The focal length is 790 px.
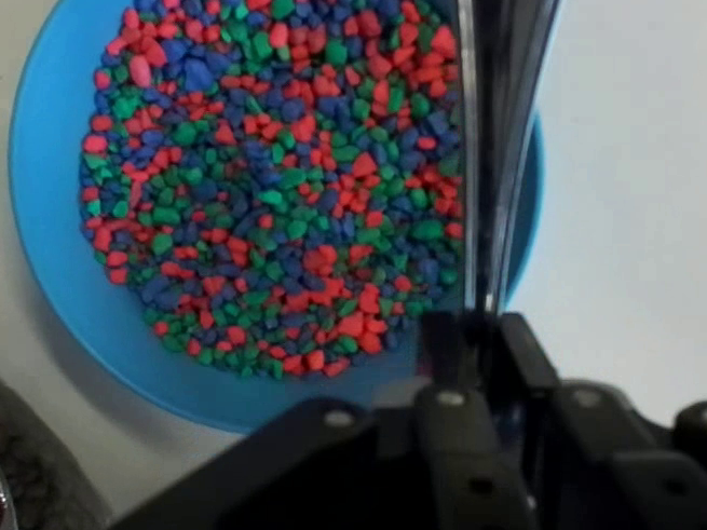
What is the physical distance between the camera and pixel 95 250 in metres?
0.29

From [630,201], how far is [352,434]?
23.4 cm

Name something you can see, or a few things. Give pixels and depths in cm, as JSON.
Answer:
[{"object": "spoon handle", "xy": [504, 84], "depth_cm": 13.4}, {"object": "blue bowl", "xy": [50, 172], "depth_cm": 27.3}]

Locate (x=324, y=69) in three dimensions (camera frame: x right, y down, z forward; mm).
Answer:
(-10, -68, 280)

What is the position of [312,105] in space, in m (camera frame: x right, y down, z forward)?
(-0.015, -0.057, 0.284)

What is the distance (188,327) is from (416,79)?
121mm

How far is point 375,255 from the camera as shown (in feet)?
0.96

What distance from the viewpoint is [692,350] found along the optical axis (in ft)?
1.06

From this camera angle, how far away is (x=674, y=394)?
32.7cm

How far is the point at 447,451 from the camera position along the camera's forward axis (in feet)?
0.35

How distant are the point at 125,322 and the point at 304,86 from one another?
0.11 metres

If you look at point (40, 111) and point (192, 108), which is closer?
point (40, 111)

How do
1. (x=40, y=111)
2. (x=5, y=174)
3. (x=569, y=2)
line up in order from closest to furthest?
(x=40, y=111) < (x=569, y=2) < (x=5, y=174)

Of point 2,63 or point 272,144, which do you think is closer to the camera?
point 272,144

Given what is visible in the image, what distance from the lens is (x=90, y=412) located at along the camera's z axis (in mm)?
345

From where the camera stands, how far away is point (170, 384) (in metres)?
0.28

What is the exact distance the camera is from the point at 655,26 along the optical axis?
30.6cm

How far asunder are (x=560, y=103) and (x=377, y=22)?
8.6 centimetres
